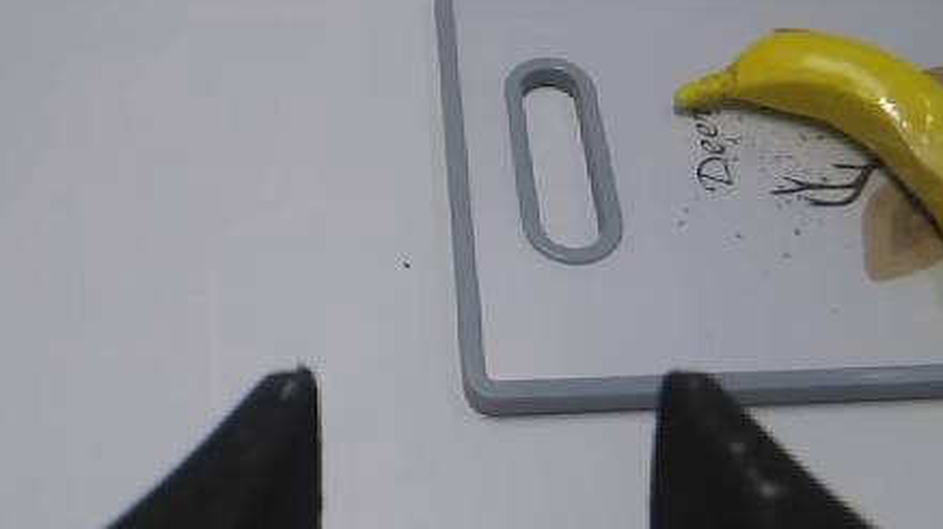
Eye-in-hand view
(1) How far in front of the tool tip does the board near <486, 333> sit along the gripper's pointing direction, ignoring sideways offset? Roughly is fine.
Solution: approximately 25 cm
